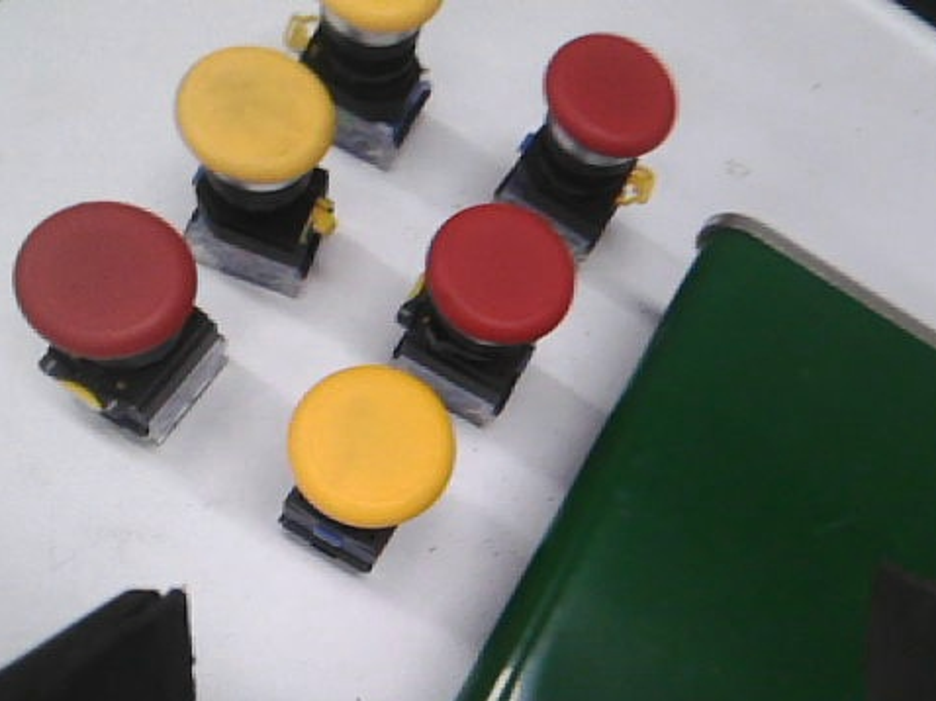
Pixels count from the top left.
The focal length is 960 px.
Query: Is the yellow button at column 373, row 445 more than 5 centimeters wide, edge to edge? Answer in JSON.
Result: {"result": false}
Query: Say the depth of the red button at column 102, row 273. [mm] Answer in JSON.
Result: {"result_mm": 215}
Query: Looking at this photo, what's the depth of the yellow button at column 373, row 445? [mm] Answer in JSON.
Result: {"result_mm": 216}
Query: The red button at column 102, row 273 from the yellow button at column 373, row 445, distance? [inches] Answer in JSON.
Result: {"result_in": 2.8}
